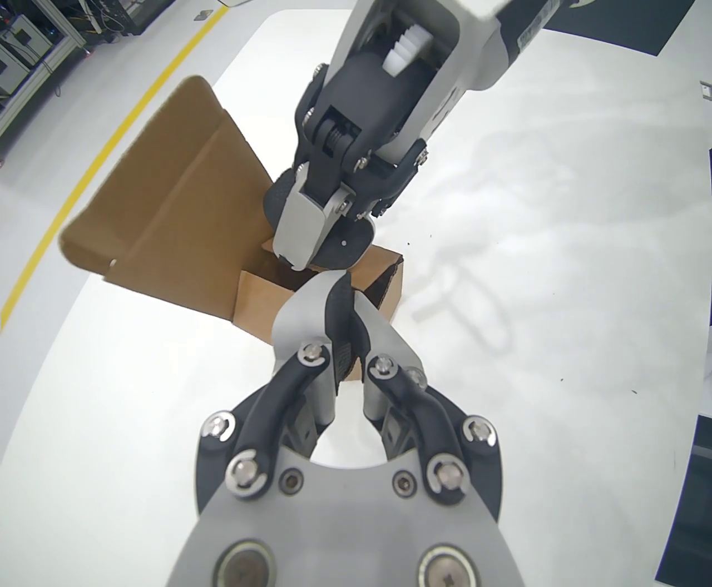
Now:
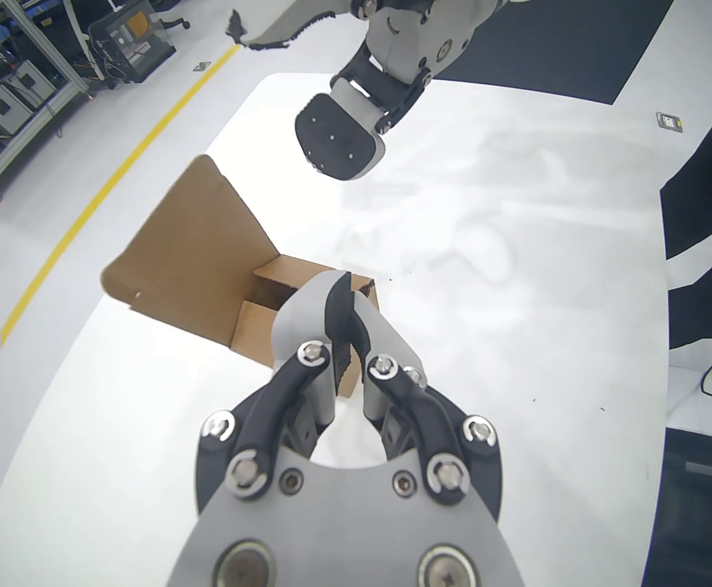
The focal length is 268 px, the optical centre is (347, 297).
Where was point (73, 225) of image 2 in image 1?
[76, 188]
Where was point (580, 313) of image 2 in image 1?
[615, 288]
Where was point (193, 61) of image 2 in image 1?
[194, 10]
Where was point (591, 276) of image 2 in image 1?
[629, 249]
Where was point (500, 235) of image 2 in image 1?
[533, 199]
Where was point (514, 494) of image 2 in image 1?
[530, 475]
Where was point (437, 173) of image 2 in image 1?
[464, 126]
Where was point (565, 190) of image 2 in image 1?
[607, 151]
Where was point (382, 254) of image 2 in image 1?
[400, 218]
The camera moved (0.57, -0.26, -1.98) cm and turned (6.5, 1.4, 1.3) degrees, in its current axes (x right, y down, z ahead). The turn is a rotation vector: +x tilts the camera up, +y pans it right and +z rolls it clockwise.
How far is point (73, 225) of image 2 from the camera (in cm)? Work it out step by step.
Same point in image 1: (76, 188)
Lens distortion: too large to triangulate
Depth: about 142.7 cm
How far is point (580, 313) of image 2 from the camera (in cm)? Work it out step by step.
Same point in image 1: (615, 288)
Lens distortion: too large to triangulate
Depth: about 22.9 cm
